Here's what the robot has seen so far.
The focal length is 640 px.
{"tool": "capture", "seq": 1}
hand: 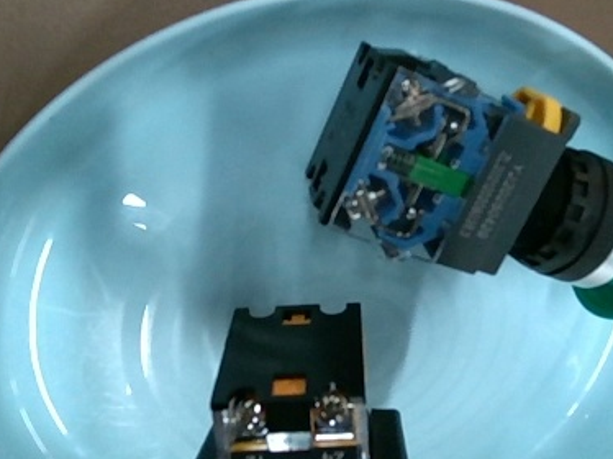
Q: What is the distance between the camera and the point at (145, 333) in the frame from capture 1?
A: 6.3 inches
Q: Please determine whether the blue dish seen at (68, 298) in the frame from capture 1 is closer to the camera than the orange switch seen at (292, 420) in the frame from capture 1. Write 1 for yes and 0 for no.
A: 0
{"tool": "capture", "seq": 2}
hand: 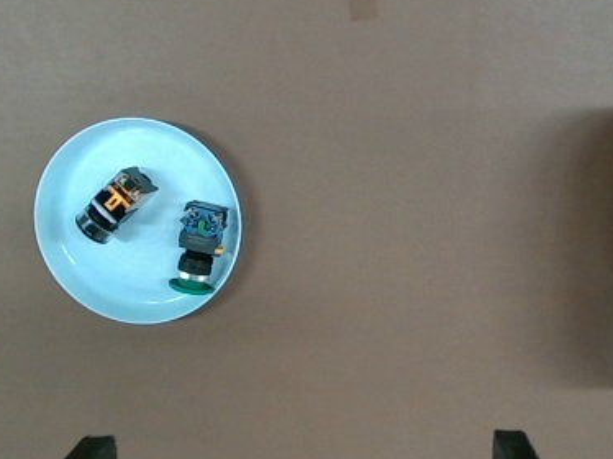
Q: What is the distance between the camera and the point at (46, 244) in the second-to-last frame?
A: 5.7 inches
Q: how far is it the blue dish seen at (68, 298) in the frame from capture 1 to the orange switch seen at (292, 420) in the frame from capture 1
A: 2.5 inches
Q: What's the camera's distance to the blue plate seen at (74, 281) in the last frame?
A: 23.6 inches
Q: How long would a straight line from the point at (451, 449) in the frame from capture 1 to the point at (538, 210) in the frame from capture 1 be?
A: 3.9 inches
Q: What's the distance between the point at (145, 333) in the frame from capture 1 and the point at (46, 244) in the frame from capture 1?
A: 1.3 inches
